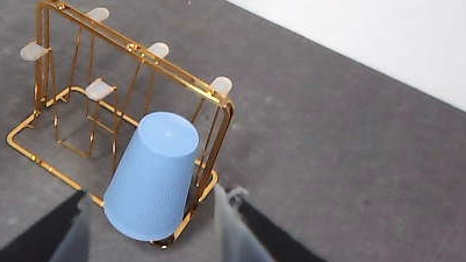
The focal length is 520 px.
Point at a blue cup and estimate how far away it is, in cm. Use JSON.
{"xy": [145, 196], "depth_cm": 47.1}
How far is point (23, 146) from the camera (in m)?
0.605
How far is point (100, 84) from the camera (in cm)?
49.5
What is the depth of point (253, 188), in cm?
62.9
